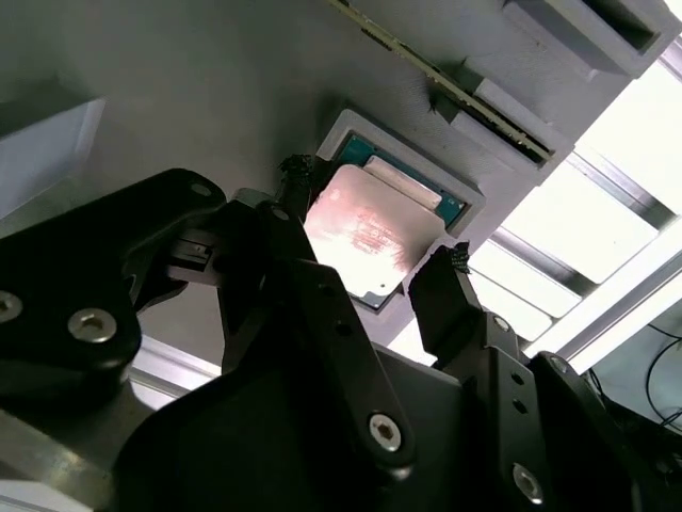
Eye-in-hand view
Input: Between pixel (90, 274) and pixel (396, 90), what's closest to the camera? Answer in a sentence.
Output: Pixel (90, 274) is nearer.
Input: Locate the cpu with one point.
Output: (368, 236)
